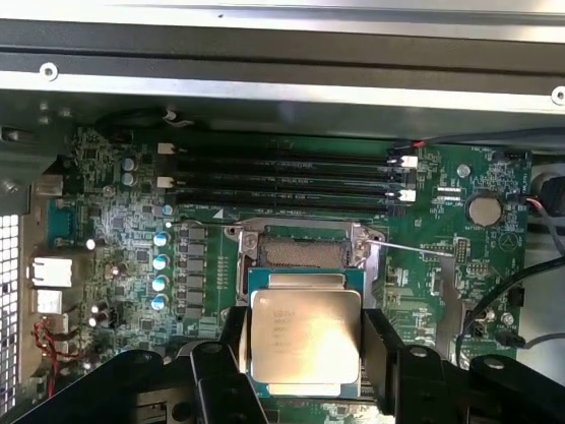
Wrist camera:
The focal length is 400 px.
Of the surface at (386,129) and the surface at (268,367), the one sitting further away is the surface at (386,129).
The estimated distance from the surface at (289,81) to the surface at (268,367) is 0.096 metres.
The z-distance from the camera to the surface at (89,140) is 0.257 metres.
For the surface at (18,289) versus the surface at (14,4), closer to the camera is the surface at (14,4).
